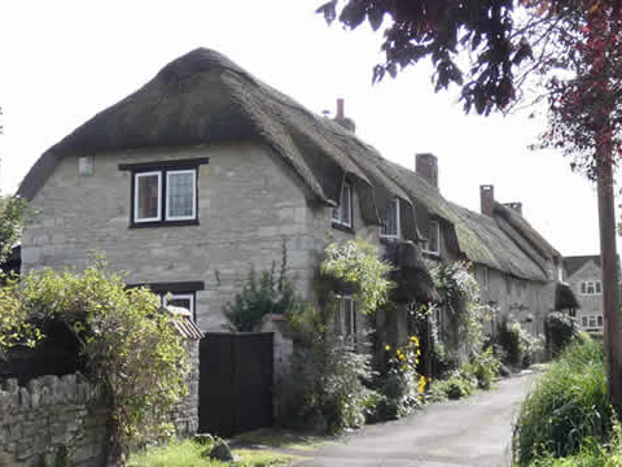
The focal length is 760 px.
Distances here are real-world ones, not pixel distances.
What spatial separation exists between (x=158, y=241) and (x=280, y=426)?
5.25 meters

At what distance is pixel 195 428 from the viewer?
1087 cm

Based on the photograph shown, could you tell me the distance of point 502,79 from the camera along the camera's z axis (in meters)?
5.01

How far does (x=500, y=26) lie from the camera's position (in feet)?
15.6

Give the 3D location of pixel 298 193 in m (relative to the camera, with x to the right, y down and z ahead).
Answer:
(-0.25, -0.80, 15.36)

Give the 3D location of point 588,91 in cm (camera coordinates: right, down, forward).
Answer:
(226, -115, 608)

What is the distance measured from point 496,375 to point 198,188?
1440 centimetres

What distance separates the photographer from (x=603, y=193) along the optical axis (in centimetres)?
833

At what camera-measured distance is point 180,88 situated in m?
17.5

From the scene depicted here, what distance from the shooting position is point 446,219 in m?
24.3

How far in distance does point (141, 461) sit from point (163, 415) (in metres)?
0.61

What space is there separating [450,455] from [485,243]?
22082mm

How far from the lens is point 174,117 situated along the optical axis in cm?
1653

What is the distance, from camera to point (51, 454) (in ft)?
26.2

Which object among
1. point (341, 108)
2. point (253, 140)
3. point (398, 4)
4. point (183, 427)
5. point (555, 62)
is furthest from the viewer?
point (341, 108)

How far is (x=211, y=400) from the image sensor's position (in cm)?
1201

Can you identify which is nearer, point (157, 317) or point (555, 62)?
point (555, 62)

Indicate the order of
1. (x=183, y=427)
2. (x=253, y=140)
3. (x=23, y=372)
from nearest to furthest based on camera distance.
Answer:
(x=23, y=372) → (x=183, y=427) → (x=253, y=140)

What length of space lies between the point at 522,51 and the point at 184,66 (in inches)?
548

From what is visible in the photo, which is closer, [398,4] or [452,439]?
[398,4]

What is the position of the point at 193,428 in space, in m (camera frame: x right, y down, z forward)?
(-1.66, 2.76, 10.82)

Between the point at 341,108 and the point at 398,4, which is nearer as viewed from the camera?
the point at 398,4

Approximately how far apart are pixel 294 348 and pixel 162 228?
443 centimetres
